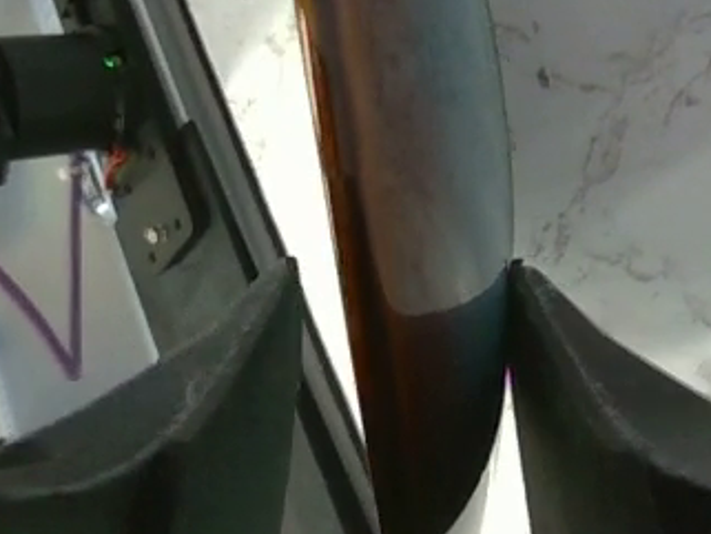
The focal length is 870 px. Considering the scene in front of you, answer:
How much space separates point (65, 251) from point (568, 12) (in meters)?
0.447

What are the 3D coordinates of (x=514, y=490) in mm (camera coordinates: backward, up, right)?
(-291, -73, 53)

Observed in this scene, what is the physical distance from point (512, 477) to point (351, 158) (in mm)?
210

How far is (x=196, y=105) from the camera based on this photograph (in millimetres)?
415

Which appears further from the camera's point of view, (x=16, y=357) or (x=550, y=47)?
(x=16, y=357)

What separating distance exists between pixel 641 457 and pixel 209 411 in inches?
1.67

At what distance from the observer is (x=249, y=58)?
0.368 metres

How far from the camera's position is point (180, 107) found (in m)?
0.423

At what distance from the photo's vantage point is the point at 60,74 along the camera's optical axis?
0.419 metres

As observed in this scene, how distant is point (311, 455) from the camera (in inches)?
15.32

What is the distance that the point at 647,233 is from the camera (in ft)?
0.739

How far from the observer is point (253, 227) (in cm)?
39.7

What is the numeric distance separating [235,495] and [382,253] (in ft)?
0.109

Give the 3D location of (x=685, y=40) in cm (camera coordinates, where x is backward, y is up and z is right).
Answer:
(-20.3, 5.5, 8.1)

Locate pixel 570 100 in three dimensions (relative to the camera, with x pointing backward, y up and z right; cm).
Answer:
(-23.6, 4.6, 6.0)

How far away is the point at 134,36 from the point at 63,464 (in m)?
0.399

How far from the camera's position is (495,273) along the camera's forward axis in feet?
0.419

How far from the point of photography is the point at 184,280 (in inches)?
17.73

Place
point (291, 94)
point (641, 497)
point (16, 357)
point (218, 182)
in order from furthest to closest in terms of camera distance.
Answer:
1. point (16, 357)
2. point (218, 182)
3. point (291, 94)
4. point (641, 497)

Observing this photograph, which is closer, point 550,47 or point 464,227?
point 464,227

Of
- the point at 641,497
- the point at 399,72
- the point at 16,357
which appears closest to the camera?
the point at 641,497

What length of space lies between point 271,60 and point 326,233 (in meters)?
0.075

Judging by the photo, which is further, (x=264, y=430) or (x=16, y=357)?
(x=16, y=357)
